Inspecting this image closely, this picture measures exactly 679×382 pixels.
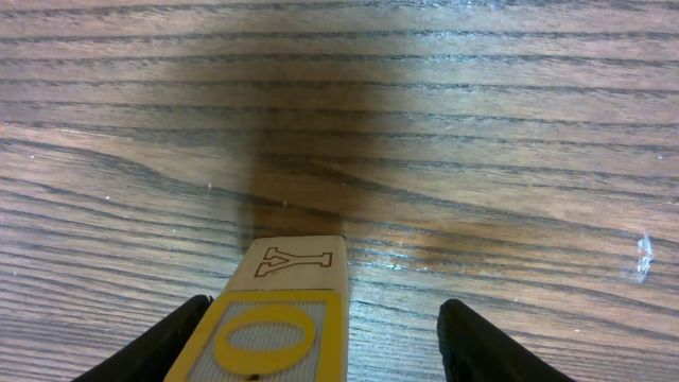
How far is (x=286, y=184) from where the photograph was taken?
10.7cm

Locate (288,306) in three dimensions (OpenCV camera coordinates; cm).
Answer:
(-1.1, 2.6, 7.6)

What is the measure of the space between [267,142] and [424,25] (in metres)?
0.055

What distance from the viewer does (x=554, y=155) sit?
0.100 m

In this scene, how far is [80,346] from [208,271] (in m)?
0.063

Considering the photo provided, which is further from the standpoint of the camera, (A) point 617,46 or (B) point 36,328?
(B) point 36,328

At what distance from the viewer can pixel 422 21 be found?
0.092 meters

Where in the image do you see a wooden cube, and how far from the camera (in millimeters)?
[283,325], 70 millimeters

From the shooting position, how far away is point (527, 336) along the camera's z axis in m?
0.118

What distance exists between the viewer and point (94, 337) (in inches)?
5.01

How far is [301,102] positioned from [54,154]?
0.265 ft

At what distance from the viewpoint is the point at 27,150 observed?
10.8 centimetres

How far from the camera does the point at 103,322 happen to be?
125 millimetres

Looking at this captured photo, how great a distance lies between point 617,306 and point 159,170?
0.511ft

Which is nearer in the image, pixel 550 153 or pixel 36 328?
pixel 550 153

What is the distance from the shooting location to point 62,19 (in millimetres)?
96

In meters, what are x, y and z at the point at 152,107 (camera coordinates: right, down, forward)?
(-0.055, -0.024, 0.102)
